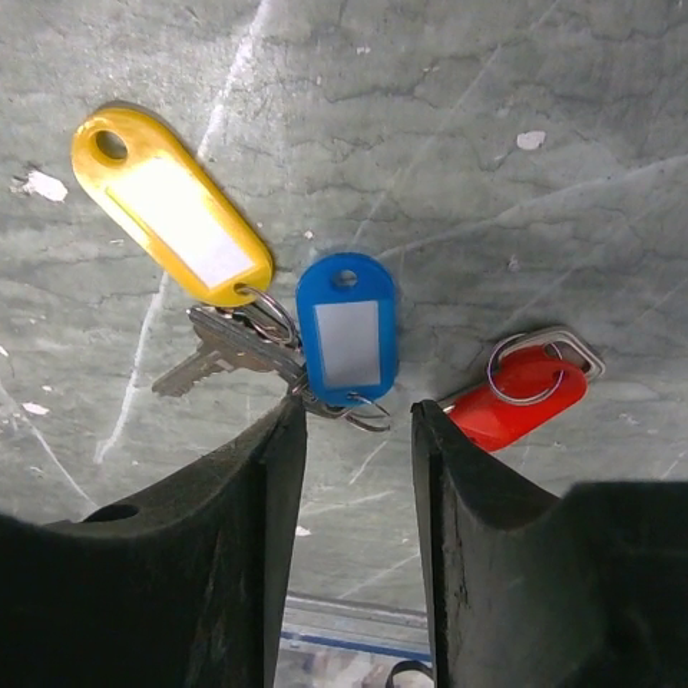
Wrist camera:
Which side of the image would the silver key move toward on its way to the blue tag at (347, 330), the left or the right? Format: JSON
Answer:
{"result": "right"}
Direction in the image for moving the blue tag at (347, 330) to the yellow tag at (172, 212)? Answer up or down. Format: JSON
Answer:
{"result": "up"}
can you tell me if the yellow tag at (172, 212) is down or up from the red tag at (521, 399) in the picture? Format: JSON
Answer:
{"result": "up"}
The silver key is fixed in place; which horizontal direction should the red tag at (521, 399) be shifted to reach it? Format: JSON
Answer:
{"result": "left"}
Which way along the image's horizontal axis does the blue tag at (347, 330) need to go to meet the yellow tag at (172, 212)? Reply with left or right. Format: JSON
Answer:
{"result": "left"}
